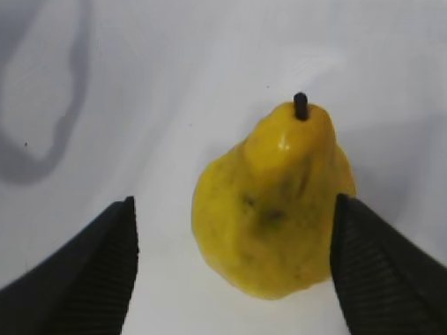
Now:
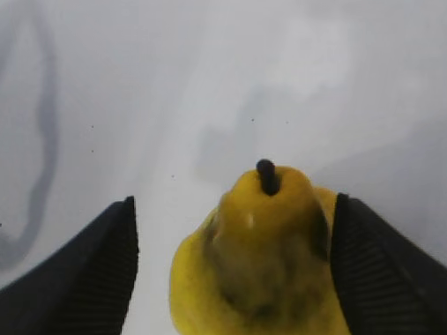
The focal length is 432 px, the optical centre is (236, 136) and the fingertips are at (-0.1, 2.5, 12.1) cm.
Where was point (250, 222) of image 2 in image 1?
[282, 138]
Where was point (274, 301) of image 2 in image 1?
[286, 208]
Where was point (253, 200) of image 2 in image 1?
[287, 122]
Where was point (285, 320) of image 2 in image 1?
[291, 225]
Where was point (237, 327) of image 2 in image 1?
[253, 226]
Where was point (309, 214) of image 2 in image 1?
[327, 140]
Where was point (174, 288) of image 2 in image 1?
[198, 200]
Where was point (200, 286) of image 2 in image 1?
[225, 193]
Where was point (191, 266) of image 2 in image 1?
[218, 180]
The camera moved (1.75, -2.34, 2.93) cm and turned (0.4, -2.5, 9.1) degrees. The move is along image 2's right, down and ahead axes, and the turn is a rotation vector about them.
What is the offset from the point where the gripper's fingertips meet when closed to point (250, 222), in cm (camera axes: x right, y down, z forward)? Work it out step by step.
Match in image 1: (282, 138)
Lens distortion: small
Corrected for the turn = (282, 138) rotated by (-0.4, 2.5, -9.1) degrees = (301, 132)
Parallax in y = 132 − 222 = -90 px
Pixels from centre = 132 − 136 = -4 px
Depth = (focal length × move down − pixels from centre × move ahead) ÷ parallax = (432 × (-2.34) − (-4) × 2.93) ÷ (-90) = (-1010.88 − (-11.72)) ÷ (-90) = -999.16 ÷ (-90) = 11.1 cm
Right of the camera = (x − centre x) × depth ÷ focal length = (250 − 236) × 11.1 ÷ 432 = 0.4 cm
Down from the camera = (y − centre y) × depth ÷ focal length = (222 − 136) × 11.1 ÷ 432 = 2.2 cm
From the fingertips = (right, down, depth) − fingertips = (0.4, 2.2, 11.1) − (-0.1, 2.5, 12.1) = (0.5, -0.3, -1.0) cm
Between the fingers? yes
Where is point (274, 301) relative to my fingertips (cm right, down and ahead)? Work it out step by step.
Match in image 1: (286, 208)
Lens distortion: small
Corrected for the turn = (286, 208) rotated by (-0.4, 2.5, -9.1) degrees = (316, 201)
Parallax in y = 201 − 301 = -100 px
Pixels from centre = 201 − 136 = 65 px
Depth = (focal length × move down − pixels from centre × move ahead) ÷ parallax = (432 × (-2.34) − 65 × 2.93) ÷ (-100) = (-1010.88 − 190.45) ÷ (-100) = -1201.33 ÷ (-100) = 12.0 cm
Right of the camera = (x − centre x) × depth ÷ focal length = (274 − 236) × 12.0 ÷ 432 = 1.1 cm
Down from the camera = (y − centre y) × depth ÷ focal length = (301 − 136) × 12.0 ÷ 432 = 4.6 cm
From the fingertips = (right, down, depth) − fingertips = (1.1, 4.6, 12.0) − (-0.1, 2.5, 12.1) = (1.2, 2.1, -0.1) cm
Between the fingers? maybe
